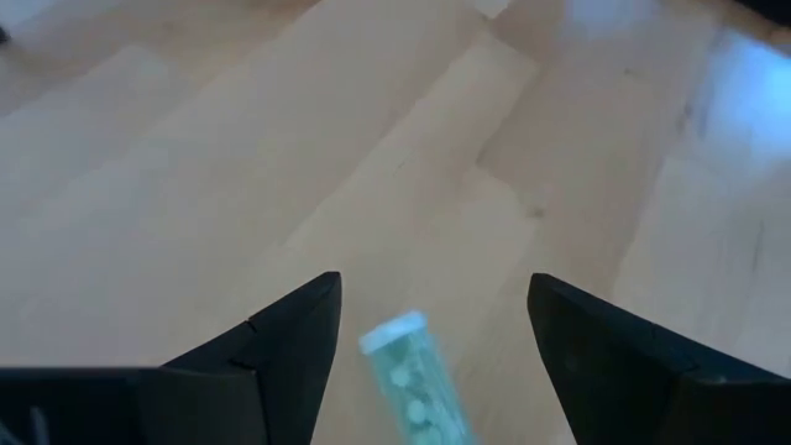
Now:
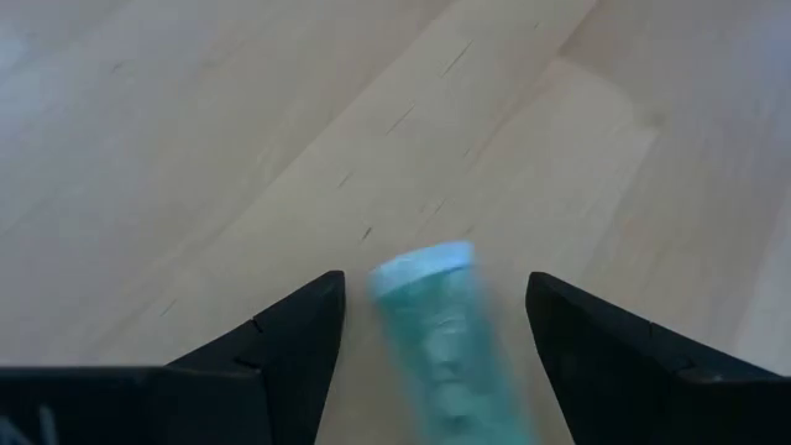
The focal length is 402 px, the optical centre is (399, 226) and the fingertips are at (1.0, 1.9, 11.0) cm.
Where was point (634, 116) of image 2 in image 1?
[525, 208]
